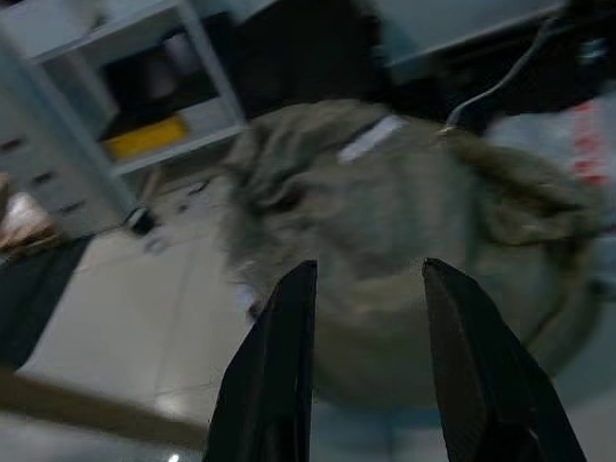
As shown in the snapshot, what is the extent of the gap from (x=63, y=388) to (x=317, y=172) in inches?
17.77

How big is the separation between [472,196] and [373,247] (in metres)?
0.167

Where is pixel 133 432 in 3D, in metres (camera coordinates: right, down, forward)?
(-0.242, 0.279, 0.655)

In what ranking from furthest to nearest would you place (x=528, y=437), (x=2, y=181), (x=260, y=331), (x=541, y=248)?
(x=541, y=248)
(x=2, y=181)
(x=260, y=331)
(x=528, y=437)

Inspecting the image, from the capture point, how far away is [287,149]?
2.494 ft

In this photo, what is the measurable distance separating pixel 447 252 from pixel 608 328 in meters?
0.450

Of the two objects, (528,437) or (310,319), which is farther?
(310,319)

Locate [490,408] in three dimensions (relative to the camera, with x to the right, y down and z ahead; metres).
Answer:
(0.028, 0.027, 0.070)

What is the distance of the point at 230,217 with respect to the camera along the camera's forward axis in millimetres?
776

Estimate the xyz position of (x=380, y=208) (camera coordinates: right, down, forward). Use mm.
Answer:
(105, -33, 669)

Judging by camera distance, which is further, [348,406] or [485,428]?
[348,406]

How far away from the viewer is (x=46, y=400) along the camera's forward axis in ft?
1.772

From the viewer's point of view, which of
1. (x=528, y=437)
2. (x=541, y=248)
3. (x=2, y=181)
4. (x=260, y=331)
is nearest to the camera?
(x=528, y=437)

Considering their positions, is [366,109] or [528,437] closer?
[528,437]

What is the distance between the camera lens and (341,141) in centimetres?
74.6

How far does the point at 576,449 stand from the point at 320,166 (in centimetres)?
69.4

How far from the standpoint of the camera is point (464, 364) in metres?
0.080

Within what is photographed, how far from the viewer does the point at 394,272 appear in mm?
654

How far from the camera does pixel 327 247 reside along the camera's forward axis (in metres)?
0.690

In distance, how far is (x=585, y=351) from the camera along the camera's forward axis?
832 mm

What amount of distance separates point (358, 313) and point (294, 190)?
23.2cm

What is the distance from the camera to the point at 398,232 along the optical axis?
0.655m

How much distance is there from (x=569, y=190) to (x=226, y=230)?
55.3cm
